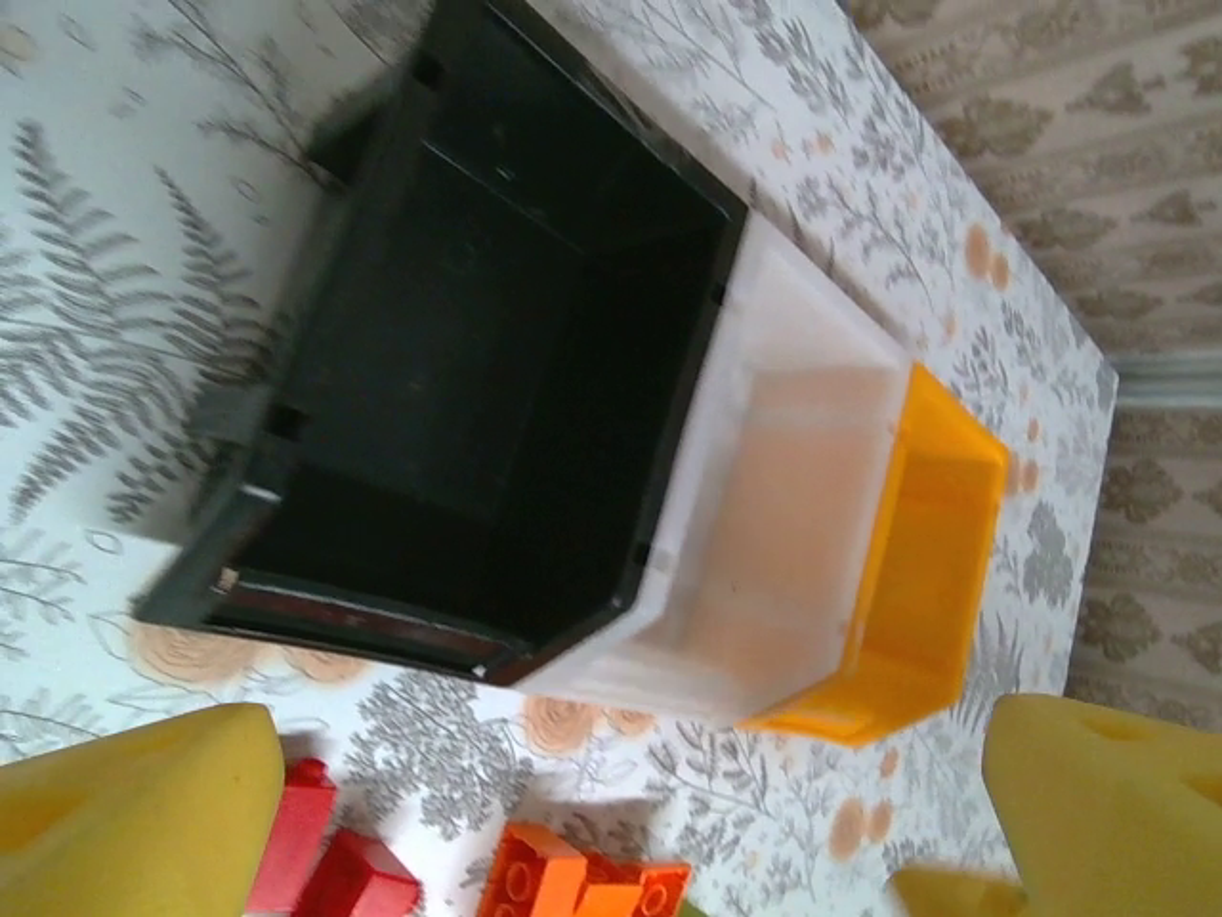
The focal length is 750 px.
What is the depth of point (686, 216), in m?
0.25
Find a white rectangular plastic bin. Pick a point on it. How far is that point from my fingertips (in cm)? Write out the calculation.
Where the fingertips would meet: pixel (631, 732), depth ≈ 9.4 cm
White rectangular plastic bin: pixel (739, 619), depth ≈ 34.0 cm
Forward = object depth - fingertip depth = 34.0 - 9.4 = 24.6 cm
Right of the fingertips ≈ 5.4 cm
Down from the fingertips ≈ 3.9 cm
Distance = √(forward² + right² + down²) = √(24.6² + 5.4² + 3.9²) = 25.5 cm
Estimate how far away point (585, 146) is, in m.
0.23
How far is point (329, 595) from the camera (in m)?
0.20
